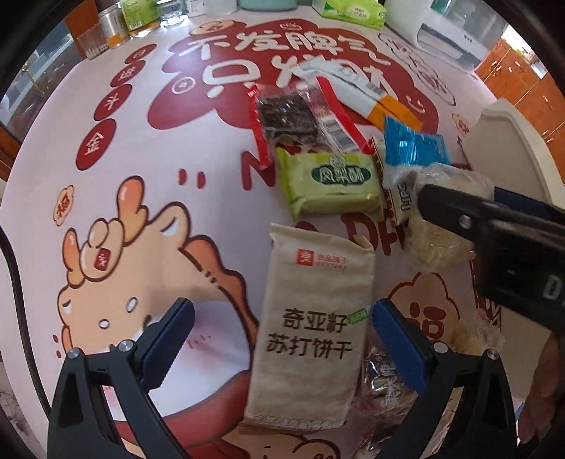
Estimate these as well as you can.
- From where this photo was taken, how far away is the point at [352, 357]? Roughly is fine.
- ~10 centimetres
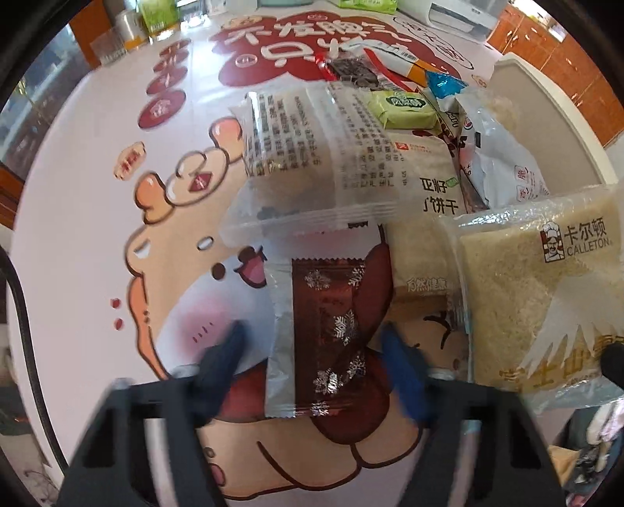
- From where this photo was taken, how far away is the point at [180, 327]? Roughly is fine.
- ~12 centimetres
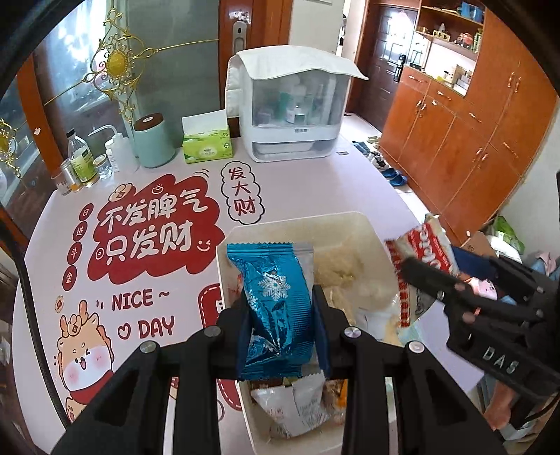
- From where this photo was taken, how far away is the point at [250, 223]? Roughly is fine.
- ~42 centimetres
